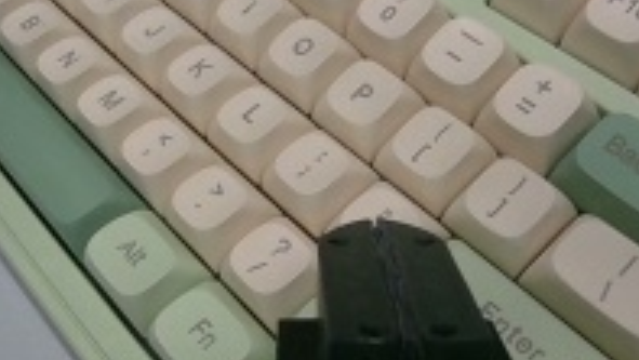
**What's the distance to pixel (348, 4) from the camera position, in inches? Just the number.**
6.3

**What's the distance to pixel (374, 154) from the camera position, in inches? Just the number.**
5.6

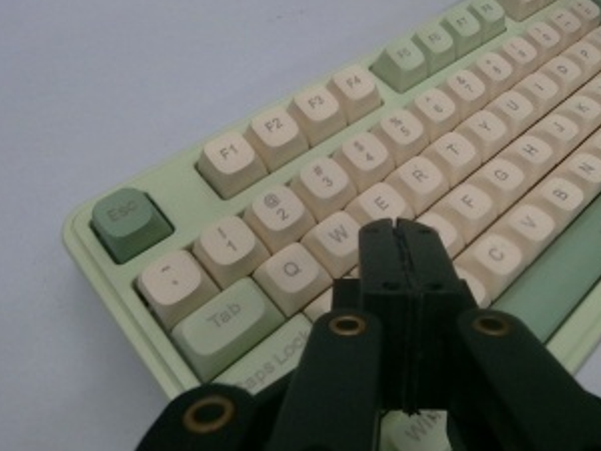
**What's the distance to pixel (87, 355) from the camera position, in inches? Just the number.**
6.0

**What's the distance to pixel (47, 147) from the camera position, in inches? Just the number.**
8.2

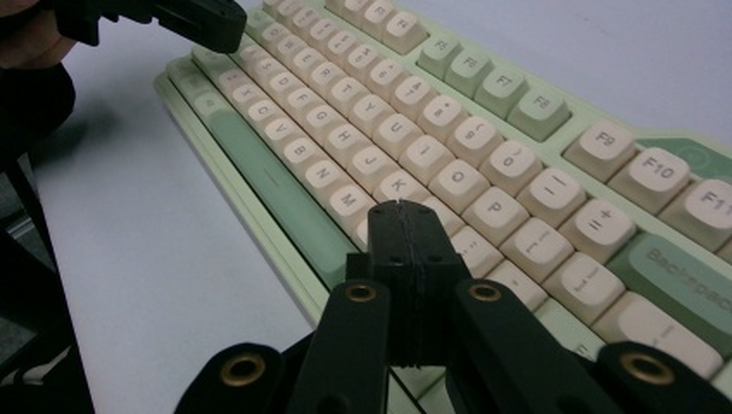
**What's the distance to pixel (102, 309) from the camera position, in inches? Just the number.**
7.2

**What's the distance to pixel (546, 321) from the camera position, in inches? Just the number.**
4.5

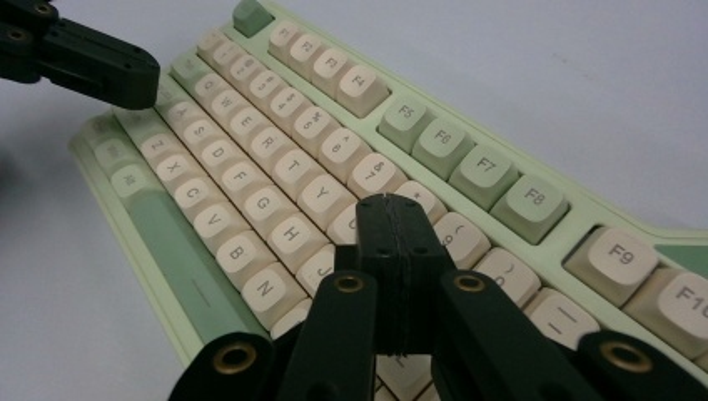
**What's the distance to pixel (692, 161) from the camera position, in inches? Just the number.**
6.0

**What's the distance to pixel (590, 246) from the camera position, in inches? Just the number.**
4.2

